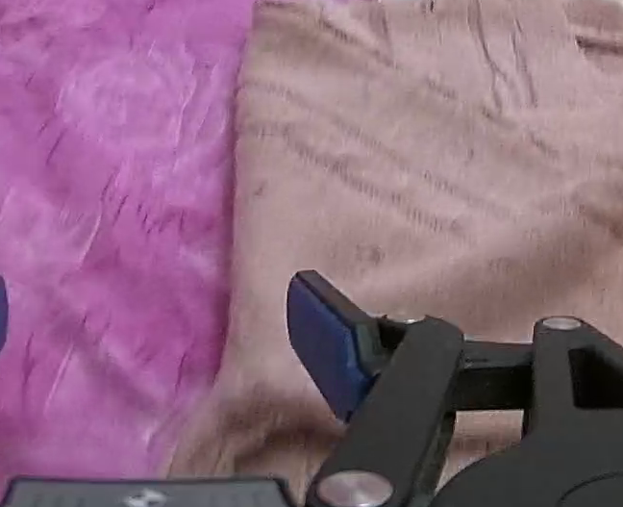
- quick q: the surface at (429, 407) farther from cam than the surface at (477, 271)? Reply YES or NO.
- NO.
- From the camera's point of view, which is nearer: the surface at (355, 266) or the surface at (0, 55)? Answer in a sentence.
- Of the surface at (355, 266) and the surface at (0, 55), nearest the camera position is the surface at (355, 266).
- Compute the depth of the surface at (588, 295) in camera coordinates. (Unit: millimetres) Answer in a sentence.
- The surface at (588, 295) has a depth from the camera of 234 mm.
